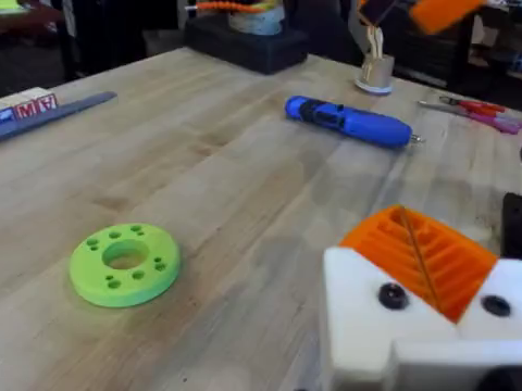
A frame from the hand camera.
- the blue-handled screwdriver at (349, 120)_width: 4.4 centimeters.
